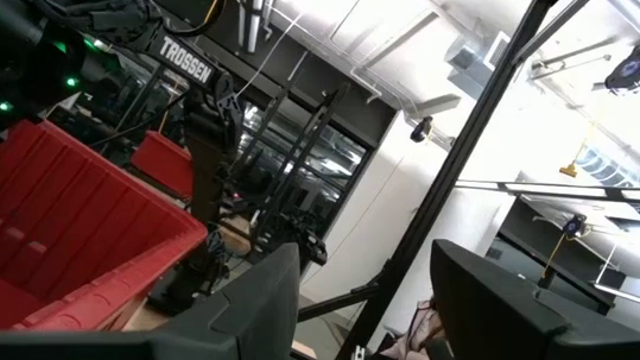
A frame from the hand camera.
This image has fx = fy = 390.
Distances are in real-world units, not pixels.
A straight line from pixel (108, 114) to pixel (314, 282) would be 318 cm long.
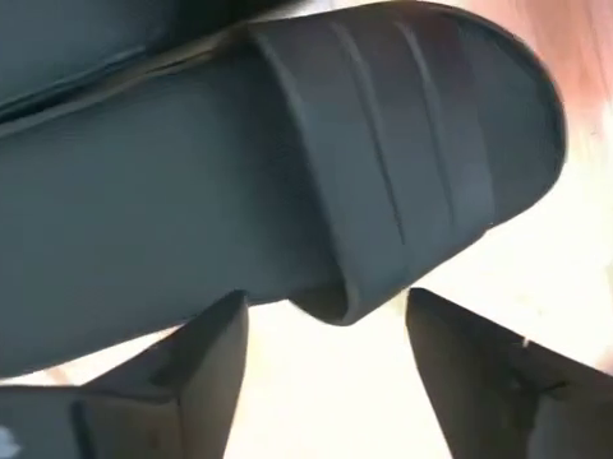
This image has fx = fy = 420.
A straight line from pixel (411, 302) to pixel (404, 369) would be 15 cm long.
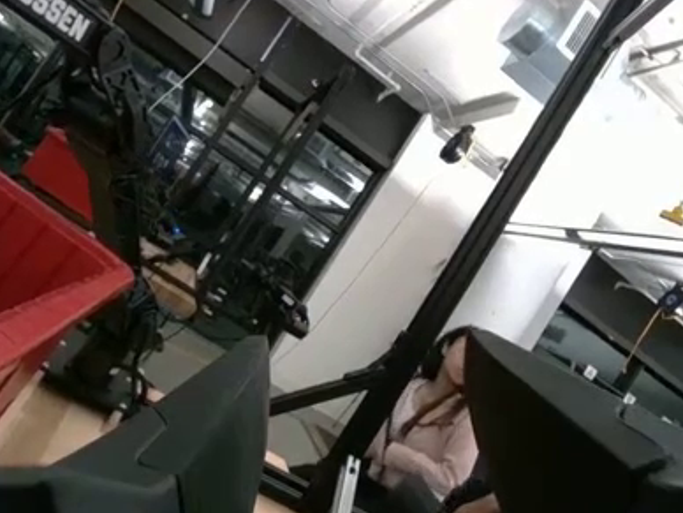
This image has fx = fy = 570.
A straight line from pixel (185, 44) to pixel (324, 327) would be 273 cm long.
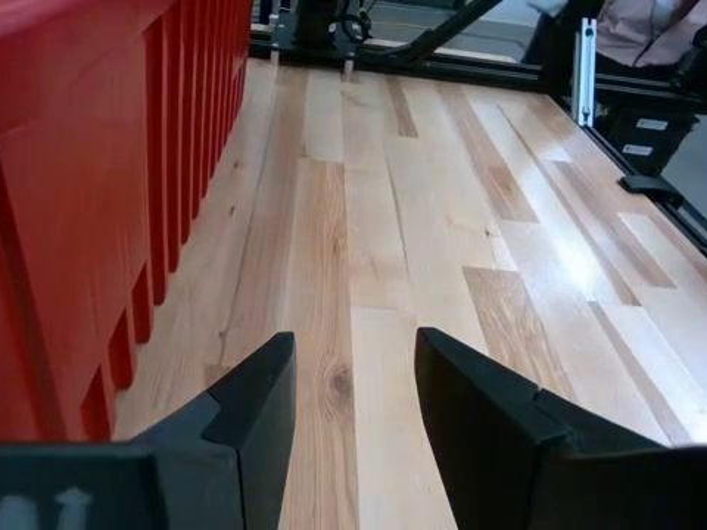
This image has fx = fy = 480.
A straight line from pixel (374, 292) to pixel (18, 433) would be 23 cm long.
